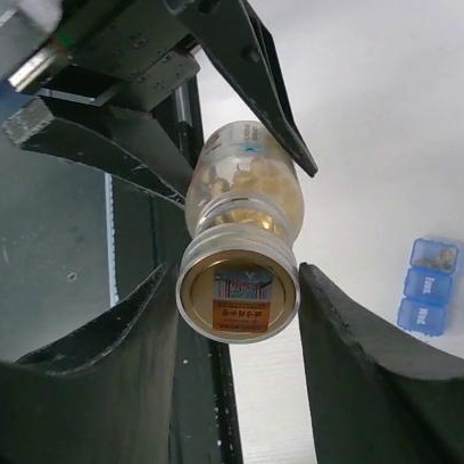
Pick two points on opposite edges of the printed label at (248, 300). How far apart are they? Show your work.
True span ≈ 1.4 cm
Edges: (214, 299), (270, 301)
Apparent span = √((270 − 214)² + (301 − 299)²) = 56 px
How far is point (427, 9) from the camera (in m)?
0.500
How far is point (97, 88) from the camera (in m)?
0.188
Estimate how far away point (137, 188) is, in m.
0.581
